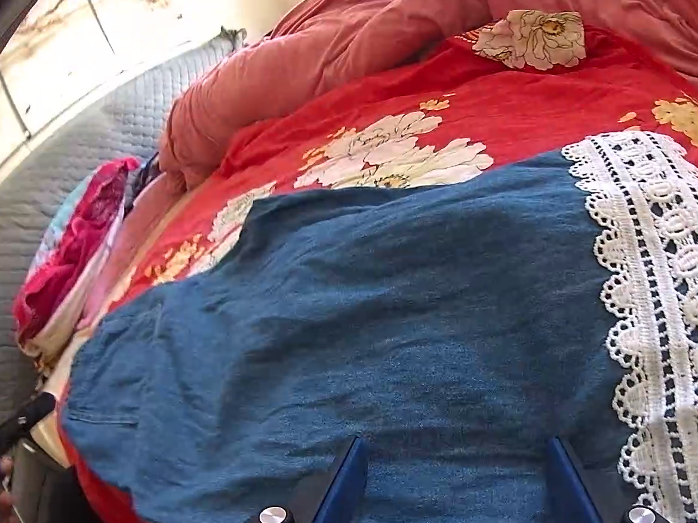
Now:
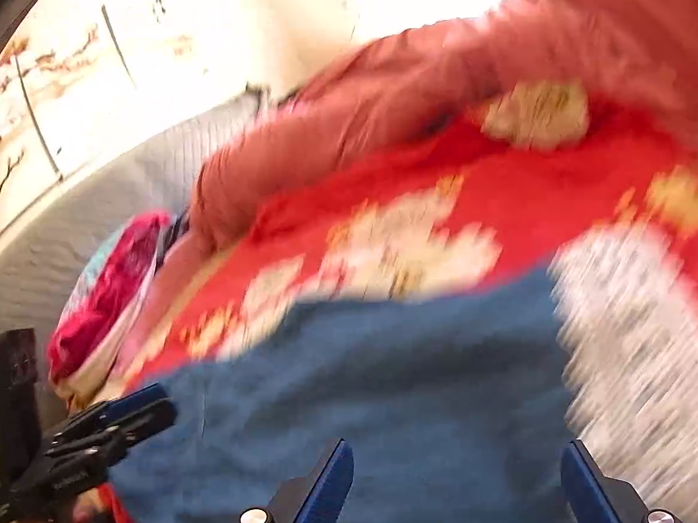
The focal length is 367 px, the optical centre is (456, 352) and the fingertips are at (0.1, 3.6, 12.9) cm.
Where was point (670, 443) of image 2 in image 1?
out of view
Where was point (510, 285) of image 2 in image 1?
[512, 170]
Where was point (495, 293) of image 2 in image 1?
[495, 176]
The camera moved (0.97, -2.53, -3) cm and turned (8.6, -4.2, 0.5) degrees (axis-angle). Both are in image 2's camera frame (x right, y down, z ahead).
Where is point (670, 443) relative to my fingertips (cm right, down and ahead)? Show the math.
In image 1: out of view, so can't triangulate
Depth ≈ 12.1 cm
Right of the camera ≈ 8.3 cm
Down from the camera ≈ 3.5 cm
Offset = (right, down, depth) − fingertips = (8.3, 3.5, 12.1) − (0.1, 3.6, 12.9) = (8.2, -0.1, -0.8) cm
If I closed now, would that point be between the fingertips? no
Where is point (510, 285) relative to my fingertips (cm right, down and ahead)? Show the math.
In image 1: (512, 170)
Lens distortion: too large to triangulate
Depth ≈ 22.5 cm
Right of the camera = (x − centre x) × depth ÷ focal length = (510 − 456) × 22.5 ÷ 367 = 3.3 cm
Down from the camera = (y − centre y) × depth ÷ focal length = (285 − 352) × 22.5 ÷ 367 = -4.1 cm
Offset = (right, down, depth) − fingertips = (3.3, -4.1, 22.5) − (0.1, 3.6, 12.9) = (3.2, -7.7, 9.6) cm
If I closed now, would that point be between the fingertips? no
